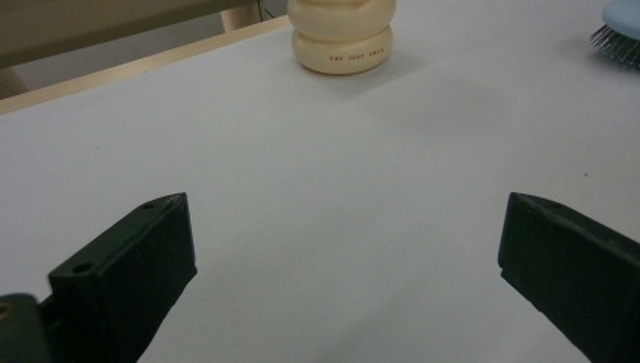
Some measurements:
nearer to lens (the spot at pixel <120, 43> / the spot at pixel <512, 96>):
the spot at pixel <512, 96>
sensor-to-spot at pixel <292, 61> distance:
14.1 in
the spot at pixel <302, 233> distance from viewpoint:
7.8 in
